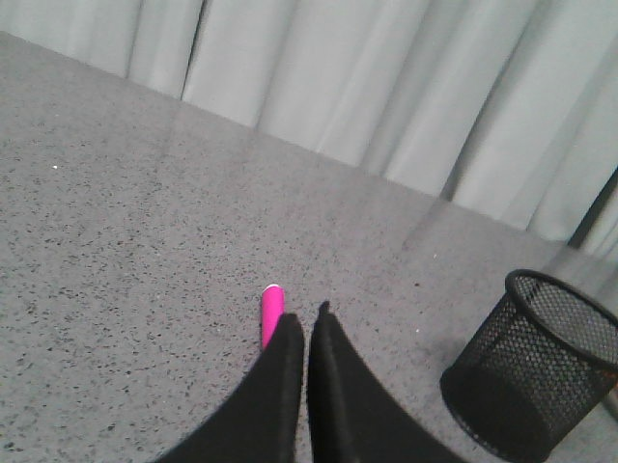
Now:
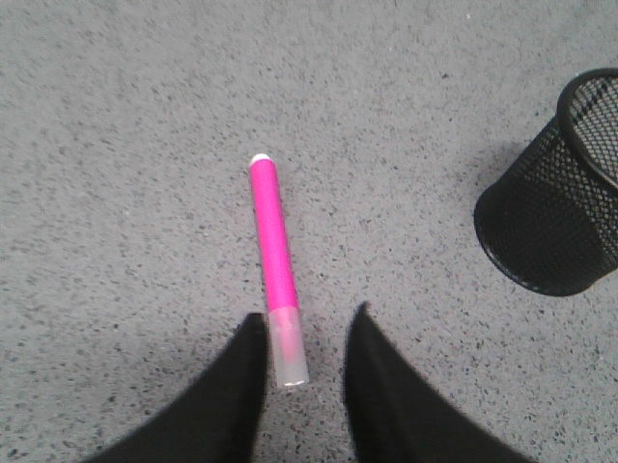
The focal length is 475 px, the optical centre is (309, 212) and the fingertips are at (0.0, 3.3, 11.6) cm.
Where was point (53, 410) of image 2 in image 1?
[56, 421]
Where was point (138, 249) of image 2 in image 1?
[161, 323]
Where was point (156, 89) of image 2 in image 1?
[201, 228]
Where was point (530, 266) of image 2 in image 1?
[488, 427]
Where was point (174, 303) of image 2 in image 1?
[181, 370]
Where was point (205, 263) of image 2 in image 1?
[213, 349]
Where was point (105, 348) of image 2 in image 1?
[115, 386]
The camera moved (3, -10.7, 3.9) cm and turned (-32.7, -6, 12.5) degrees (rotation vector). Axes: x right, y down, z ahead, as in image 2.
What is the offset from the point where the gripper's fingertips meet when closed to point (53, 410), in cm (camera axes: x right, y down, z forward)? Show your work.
Match in image 1: (56, 421)
Lens distortion: small
With the camera's turn undone = (56, 421) rotated by (32.7, 6, -12.5) degrees = (154, 174)
Parallax in y = 174 - 410 = -236 px
Pixels from centre = 174 - 212 = -38 px
Depth = (focal length * move down - pixels from centre * move ahead) / parallax = (475 * (-10.7) - (-38) * 3.9) / (-236) = (-5082.5 - (-148.2)) / (-236) = -4934.3 / (-236) = 20.9 cm
Right of the camera ~ -11.1 cm
Down from the camera ~ 8.6 cm
From the fingertips = (right, down, depth) - fingertips = (-11.1, 8.6, 20.9) - (0.0, 3.3, 11.6) = (-11.1, 5.3, 9.3) cm
Between the fingers? no
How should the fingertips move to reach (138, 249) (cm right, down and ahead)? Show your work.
Match in image 1: (161, 323)
Lens distortion: small
With the camera's turn undone = (161, 323) rotated by (32.7, 6, -12.5) degrees = (210, 71)
Parallax in y = 71 - 249 = -178 px
Pixels from centre = 71 - 212 = -141 px
Depth = (focal length * move down - pixels from centre * move ahead) / parallax = (475 * (-10.7) - (-141) * 3.9) / (-178) = (-5082.5 - (-549.9)) / (-178) = -4532.6 / (-178) = 25.5 cm
Right of the camera = (x - centre x) * depth / focal length = (138 - 309) * 25.5 / 475 = -9.2 cm
Down from the camera = (y - centre y) * depth / focal length = (249 - 212) * 25.5 / 475 = 2.0 cm
From the fingertips = (right, down, depth) - fingertips = (-9.2, 2.0, 25.5) - (0.0, 3.3, 11.6) = (-9.2, -1.3, 13.9) cm
Between the fingers? no
